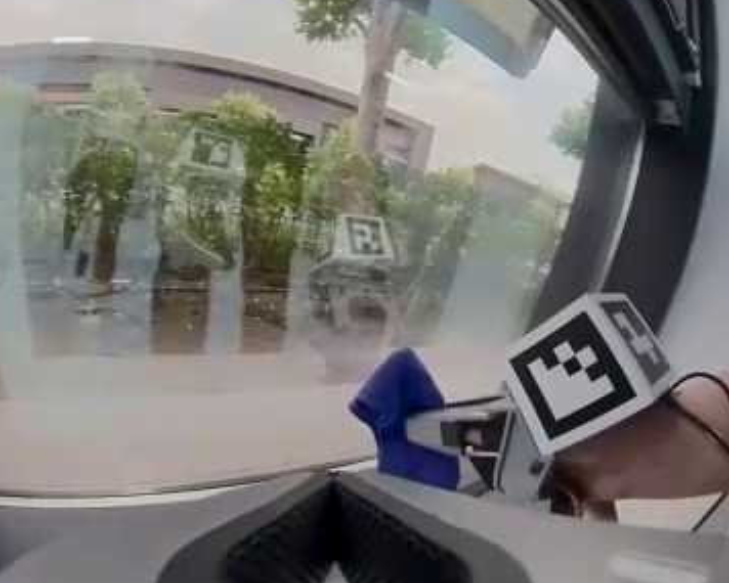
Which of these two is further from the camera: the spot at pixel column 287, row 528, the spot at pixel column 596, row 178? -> spot at pixel column 596, row 178
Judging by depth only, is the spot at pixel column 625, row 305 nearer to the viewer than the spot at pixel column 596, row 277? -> yes
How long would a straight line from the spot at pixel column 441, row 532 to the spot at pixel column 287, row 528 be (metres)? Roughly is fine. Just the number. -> 0.04
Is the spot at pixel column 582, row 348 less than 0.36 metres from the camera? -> yes
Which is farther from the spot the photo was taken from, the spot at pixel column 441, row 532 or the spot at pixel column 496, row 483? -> spot at pixel column 496, row 483
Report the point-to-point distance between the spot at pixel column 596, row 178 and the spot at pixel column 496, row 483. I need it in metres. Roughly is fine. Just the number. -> 0.61
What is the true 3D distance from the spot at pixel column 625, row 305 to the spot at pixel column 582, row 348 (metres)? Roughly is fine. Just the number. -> 0.06
